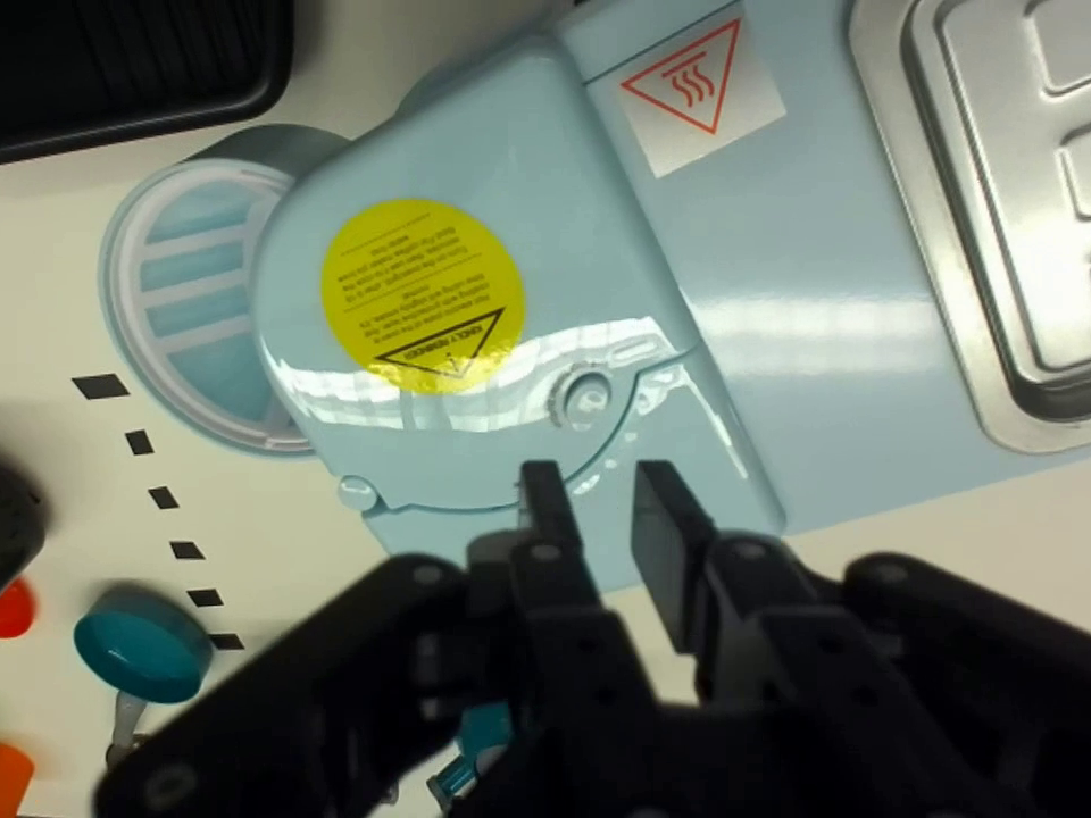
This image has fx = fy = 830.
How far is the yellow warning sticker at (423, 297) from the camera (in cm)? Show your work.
True span ~ 6.3 cm
Endpoints: (347, 221), (494, 368)
Span in pixels = sqrt((494 - 347)**2 + (368 - 221)**2) = 208 px
Distance from the camera = focal length * true span / span in pixels = 830 * 6.3 / 208 = 25.1 cm
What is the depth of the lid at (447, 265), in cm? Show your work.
True span ~ 12.5 cm
Endpoints: (368, 134), (574, 474)
Span in pixels = sqrt((574 - 368)**2 + (474 - 134)**2) = 398 px
Distance from the camera = focal length * true span / span in pixels = 830 * 12.5 / 398 = 26.1 cm
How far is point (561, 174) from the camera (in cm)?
22.5
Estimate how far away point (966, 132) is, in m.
0.21
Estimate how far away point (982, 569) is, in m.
0.47
